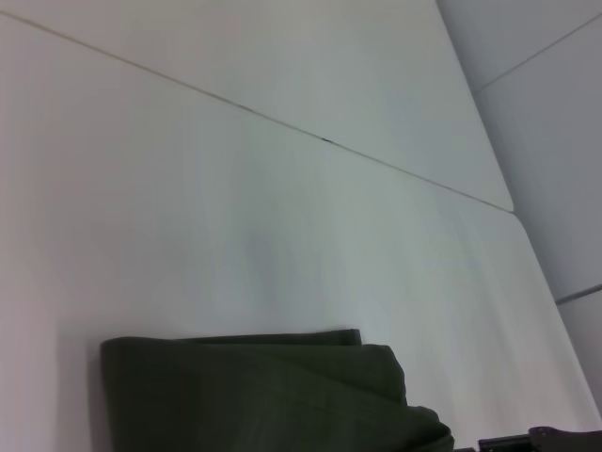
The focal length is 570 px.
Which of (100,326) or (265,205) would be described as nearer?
(100,326)

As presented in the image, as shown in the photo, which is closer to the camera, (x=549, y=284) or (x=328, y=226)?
(x=328, y=226)

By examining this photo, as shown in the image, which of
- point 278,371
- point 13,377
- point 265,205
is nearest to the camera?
point 13,377

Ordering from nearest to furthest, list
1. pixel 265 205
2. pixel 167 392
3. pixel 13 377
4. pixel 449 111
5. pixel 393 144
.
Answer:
1. pixel 13 377
2. pixel 167 392
3. pixel 265 205
4. pixel 393 144
5. pixel 449 111

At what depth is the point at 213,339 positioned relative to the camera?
34.9cm

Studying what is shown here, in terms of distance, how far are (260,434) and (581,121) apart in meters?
0.75

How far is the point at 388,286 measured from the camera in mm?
524

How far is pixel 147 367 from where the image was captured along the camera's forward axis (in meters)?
0.30

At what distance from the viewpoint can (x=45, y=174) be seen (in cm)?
31.3

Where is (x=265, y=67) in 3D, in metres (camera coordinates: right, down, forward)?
(-0.026, -0.149, 0.527)

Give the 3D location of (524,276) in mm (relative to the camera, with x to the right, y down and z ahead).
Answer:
(317, 64, 797)

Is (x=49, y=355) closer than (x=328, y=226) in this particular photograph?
Yes

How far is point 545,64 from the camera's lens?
2.985 ft

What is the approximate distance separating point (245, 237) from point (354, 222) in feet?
0.49

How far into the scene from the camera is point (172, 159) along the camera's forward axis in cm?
38.9

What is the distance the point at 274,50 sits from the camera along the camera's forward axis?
0.55 meters

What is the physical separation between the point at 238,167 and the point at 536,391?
455 mm

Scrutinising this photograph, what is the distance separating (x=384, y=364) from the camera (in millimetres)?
456

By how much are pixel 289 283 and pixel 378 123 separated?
0.30 meters

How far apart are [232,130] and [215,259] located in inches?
4.79

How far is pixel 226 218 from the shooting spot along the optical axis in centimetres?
40.3

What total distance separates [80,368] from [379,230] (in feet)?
1.11

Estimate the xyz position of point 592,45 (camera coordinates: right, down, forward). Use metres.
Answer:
(0.445, -0.276, 0.864)
